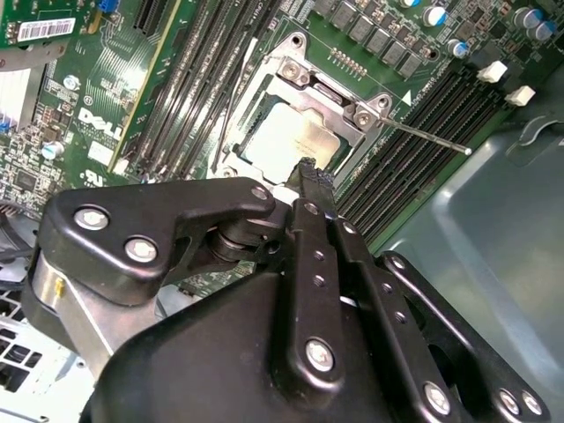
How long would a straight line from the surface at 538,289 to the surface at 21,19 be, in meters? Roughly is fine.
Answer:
Roughly 0.21 meters in a straight line.
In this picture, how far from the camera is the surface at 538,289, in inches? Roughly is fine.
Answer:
It's roughly 5 inches from the lens.
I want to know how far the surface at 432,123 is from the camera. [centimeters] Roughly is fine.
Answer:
Around 19 centimeters.
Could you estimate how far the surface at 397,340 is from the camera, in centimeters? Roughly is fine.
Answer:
It's about 7 centimeters away.
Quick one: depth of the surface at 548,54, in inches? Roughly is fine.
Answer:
7 inches from the camera.
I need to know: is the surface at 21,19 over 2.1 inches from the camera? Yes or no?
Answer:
yes
